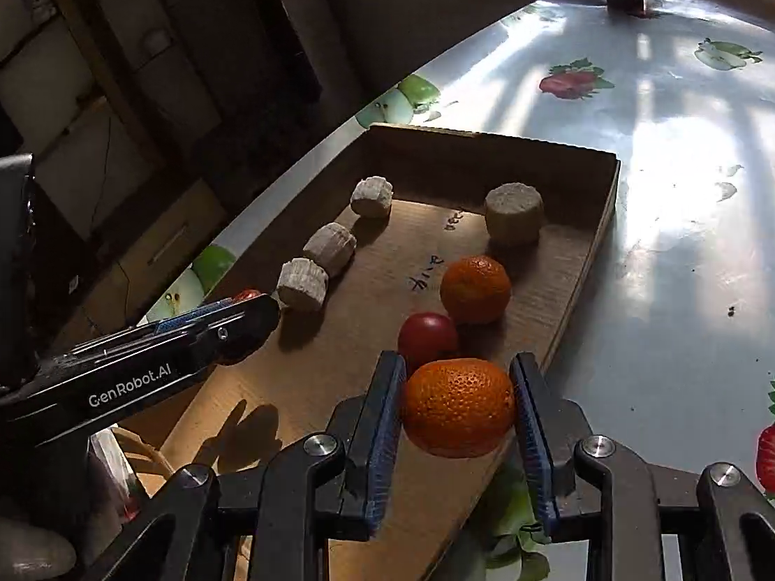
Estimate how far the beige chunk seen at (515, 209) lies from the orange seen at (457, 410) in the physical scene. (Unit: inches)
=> The distance separating the orange seen at (457, 410) and the beige chunk seen at (515, 209) is roughly 6.0 inches.
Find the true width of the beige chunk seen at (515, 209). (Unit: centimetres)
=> A gripper closing on the beige chunk seen at (515, 209) needs an opening of about 3.3 centimetres.
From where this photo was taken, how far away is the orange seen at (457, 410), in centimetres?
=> Relative to the camera, the orange seen at (457, 410) sits at a depth of 10.4 centimetres.
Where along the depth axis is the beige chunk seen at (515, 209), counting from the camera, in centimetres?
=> Relative to the camera, the beige chunk seen at (515, 209) sits at a depth of 23.7 centimetres.
